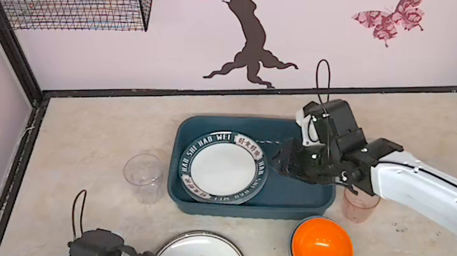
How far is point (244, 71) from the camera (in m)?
1.23
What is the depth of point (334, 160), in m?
0.71
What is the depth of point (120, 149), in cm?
111.9
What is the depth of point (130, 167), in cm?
99.2
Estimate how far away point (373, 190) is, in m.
0.67
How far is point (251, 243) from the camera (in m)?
0.97
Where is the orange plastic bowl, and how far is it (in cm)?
(322, 248), 86.7 cm
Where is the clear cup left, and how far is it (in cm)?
(144, 170), 104.7 cm
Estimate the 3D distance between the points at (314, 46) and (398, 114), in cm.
27.8
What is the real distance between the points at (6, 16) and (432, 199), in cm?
99.0
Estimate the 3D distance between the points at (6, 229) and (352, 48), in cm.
91.8
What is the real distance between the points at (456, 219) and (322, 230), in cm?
33.8
